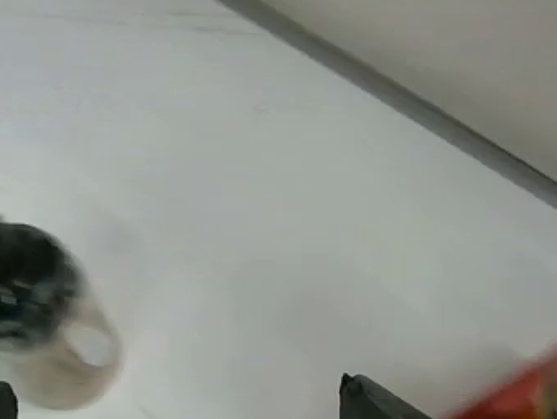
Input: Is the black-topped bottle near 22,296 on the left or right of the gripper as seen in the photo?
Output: Left, that's it.
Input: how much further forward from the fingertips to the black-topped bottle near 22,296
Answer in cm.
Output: It's 10.6 centimetres.
